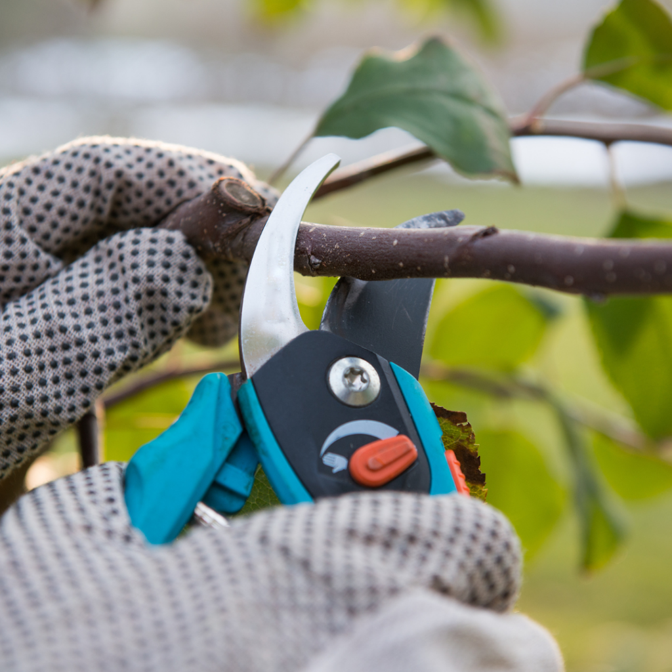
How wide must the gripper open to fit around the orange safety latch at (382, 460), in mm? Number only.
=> 11
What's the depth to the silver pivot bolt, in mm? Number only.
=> 248
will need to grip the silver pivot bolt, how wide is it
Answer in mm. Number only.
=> 15
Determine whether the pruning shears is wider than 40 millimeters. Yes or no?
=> Yes
